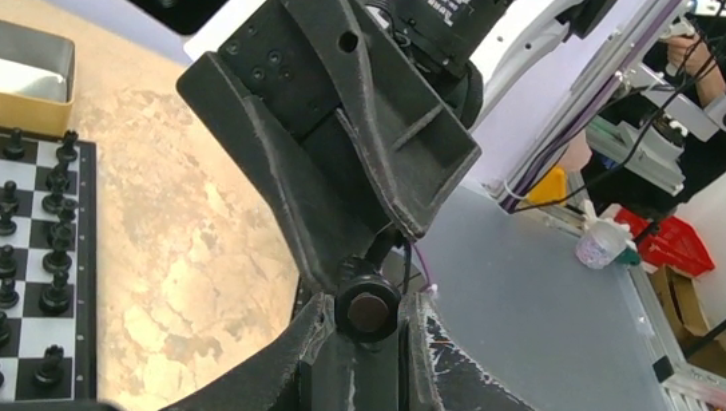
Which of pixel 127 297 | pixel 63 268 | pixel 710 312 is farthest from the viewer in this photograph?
pixel 710 312

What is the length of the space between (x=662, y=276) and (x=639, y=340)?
2134 mm

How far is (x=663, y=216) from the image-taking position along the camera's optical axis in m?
1.489

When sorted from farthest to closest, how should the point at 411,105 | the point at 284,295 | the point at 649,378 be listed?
the point at 649,378 > the point at 284,295 > the point at 411,105

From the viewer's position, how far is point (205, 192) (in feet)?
2.007

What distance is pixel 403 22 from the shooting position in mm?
292

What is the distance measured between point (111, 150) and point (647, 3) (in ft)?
2.141

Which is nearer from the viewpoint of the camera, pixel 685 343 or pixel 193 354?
pixel 193 354

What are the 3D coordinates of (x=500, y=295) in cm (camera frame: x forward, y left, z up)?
(71.6, -17.5, -11.3)

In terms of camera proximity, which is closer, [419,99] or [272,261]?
[419,99]

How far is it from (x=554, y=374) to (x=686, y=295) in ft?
7.951

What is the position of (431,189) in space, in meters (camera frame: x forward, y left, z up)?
(0.188, -0.023, 0.005)

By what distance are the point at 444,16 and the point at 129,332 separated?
34.1 centimetres

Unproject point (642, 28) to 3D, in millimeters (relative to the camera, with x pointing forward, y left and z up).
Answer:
(711, -359, 227)

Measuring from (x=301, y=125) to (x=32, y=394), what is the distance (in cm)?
28.0

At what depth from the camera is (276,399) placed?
81mm

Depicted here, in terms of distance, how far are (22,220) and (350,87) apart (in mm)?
383

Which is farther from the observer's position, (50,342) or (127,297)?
(127,297)

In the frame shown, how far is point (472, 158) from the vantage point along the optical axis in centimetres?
21.9

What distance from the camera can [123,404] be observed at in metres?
0.417

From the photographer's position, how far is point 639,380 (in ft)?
2.363

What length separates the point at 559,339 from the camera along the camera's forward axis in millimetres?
703

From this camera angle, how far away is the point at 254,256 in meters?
0.579
